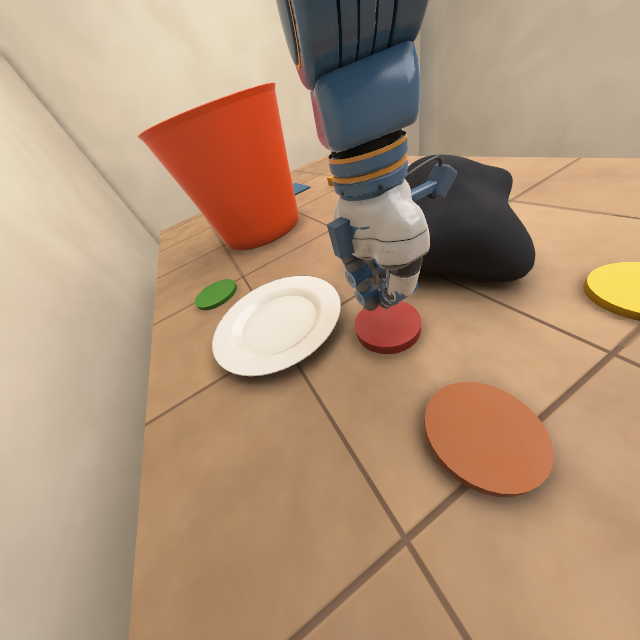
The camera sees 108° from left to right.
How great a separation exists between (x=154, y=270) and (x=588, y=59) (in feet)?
9.746

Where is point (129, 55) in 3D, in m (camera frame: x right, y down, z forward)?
(-1.109, -1.539, 1.343)

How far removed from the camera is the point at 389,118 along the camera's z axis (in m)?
0.143

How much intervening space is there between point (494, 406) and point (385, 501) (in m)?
0.127

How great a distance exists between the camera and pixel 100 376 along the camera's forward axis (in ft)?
1.952

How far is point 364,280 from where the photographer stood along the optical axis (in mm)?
261

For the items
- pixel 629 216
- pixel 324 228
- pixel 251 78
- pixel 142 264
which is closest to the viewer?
pixel 629 216

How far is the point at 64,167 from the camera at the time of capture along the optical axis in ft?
3.586

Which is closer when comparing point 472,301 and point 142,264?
point 472,301

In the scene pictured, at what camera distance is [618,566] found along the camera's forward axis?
0.466 feet

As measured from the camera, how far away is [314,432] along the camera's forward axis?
249 mm

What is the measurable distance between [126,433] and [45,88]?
6.533 ft

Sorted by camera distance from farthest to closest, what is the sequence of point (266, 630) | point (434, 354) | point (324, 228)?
1. point (324, 228)
2. point (434, 354)
3. point (266, 630)

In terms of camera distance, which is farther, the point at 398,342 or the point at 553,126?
the point at 553,126

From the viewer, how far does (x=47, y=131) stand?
1.147m

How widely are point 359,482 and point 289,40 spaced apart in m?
0.319

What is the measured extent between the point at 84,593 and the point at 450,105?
341.3 cm

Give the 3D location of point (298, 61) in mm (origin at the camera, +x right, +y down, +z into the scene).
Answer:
(-13, -154, 138)

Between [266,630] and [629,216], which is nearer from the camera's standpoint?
[266,630]

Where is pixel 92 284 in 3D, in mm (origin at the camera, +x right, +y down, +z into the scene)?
(-771, -120, 782)

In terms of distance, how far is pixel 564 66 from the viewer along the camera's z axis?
1.503 meters

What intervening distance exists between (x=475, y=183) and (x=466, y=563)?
399mm

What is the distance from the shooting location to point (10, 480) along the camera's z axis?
13.33 inches
